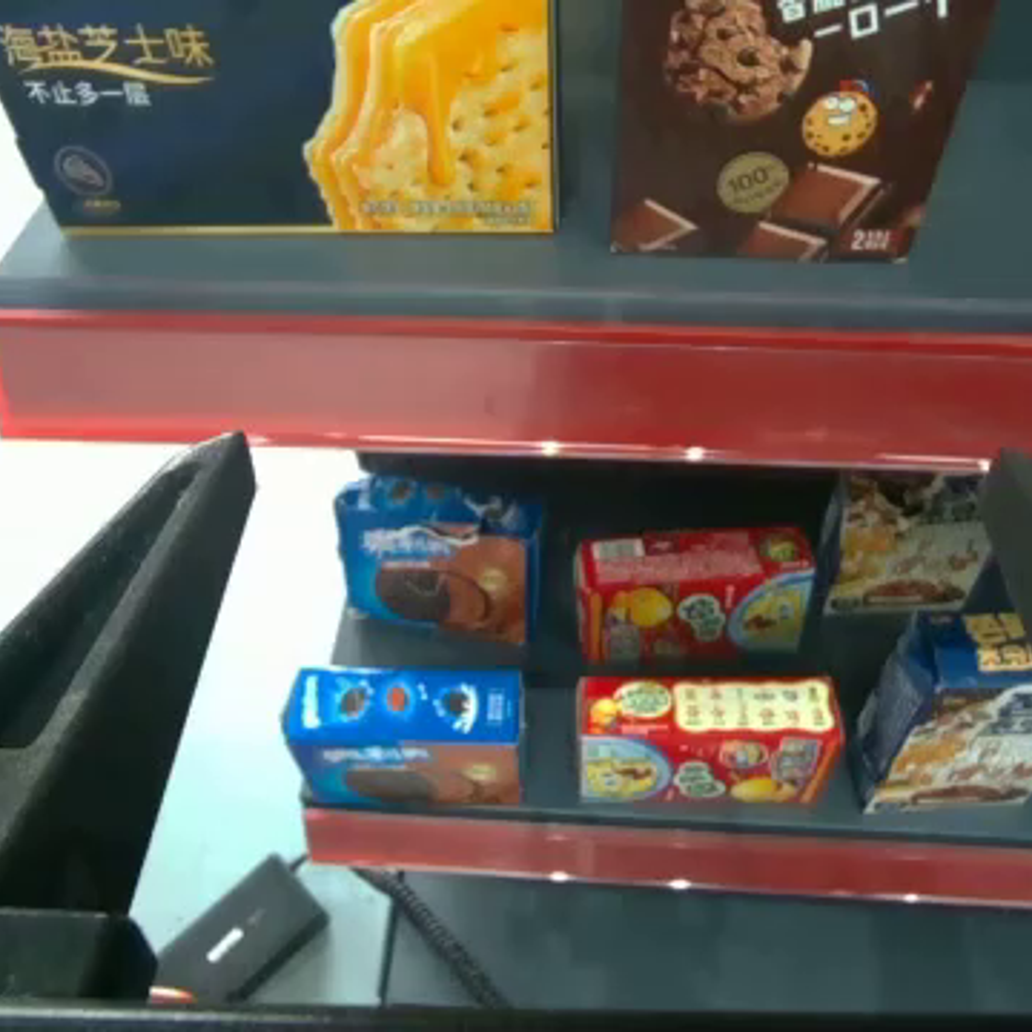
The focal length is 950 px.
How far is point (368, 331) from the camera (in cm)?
26.2
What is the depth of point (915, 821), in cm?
57.1
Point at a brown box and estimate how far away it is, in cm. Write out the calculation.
Position in the image: (786, 96)
Opposite edges: (620, 130), (950, 130)
Span in pixels = 950 - 620 = 330 px
Real span ~ 8.2 cm
Distance = focal length * real span / span in pixels = 950 * 8.2 / 330 = 23.6 cm
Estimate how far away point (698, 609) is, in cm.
60.5
